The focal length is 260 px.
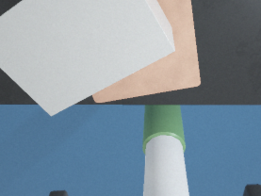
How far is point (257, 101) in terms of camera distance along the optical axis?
472 millimetres

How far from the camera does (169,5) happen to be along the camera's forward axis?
39.0 cm

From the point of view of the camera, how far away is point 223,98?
0.48 meters

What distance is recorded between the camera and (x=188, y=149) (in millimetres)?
1387

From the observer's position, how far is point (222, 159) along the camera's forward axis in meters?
1.41

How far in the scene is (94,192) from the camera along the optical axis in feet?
5.44
